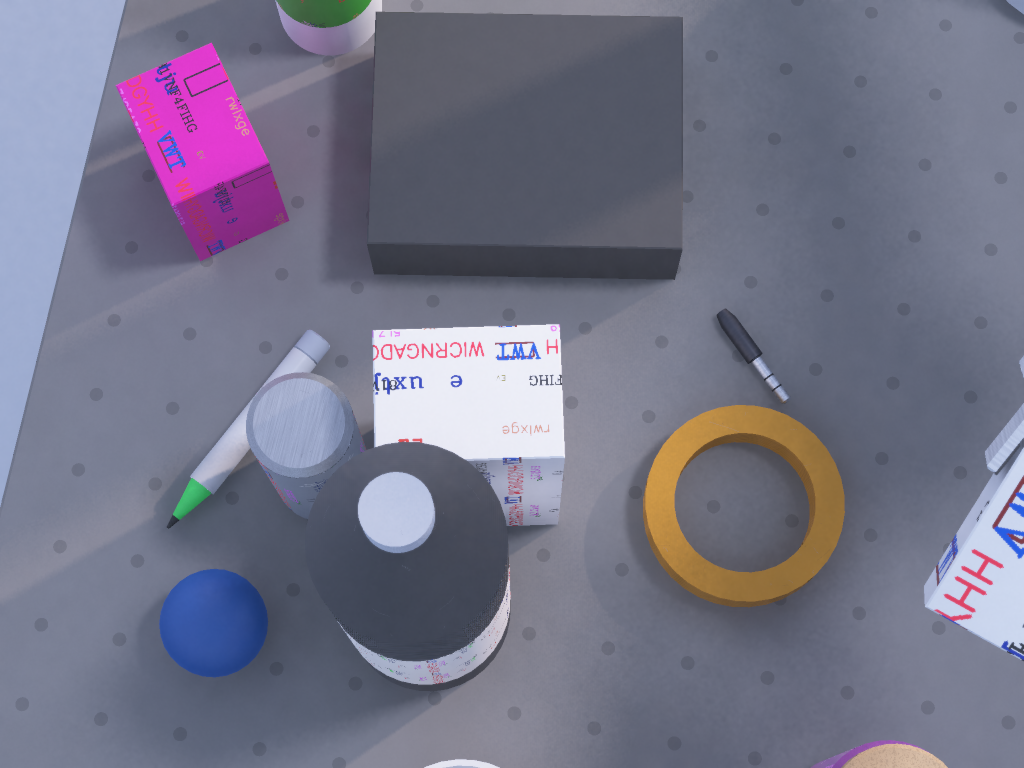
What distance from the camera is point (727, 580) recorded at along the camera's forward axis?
1098 mm

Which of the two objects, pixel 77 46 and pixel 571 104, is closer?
pixel 571 104

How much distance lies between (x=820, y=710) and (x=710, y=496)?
5.09 inches

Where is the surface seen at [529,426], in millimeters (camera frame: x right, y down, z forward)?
(8, 20, 955)

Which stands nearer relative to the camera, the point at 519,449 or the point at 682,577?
the point at 519,449

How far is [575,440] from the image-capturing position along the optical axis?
3.744 ft

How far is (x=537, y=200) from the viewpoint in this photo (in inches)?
43.78

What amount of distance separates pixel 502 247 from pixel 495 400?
17.2 centimetres

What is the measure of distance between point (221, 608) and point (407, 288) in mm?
216

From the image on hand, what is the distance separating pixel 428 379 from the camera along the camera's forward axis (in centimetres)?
96.0

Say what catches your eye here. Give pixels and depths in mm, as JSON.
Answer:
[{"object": "box", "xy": [480, 406], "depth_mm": 957}, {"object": "ball", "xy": [213, 623], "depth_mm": 1062}]

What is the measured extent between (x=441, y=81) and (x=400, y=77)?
0.02m

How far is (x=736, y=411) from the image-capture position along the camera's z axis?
112.0 centimetres

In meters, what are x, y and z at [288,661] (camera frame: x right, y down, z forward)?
(-0.121, 0.150, 1.113)

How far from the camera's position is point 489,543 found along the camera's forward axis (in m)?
0.88

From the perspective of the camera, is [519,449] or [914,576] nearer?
[519,449]

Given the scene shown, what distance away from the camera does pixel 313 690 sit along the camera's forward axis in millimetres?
1110

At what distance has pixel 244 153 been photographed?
3.532 feet
